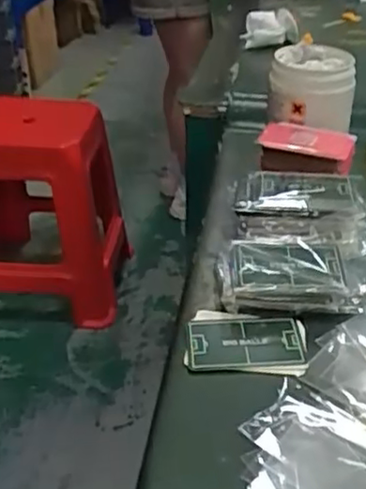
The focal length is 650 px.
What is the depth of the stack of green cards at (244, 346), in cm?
47.6
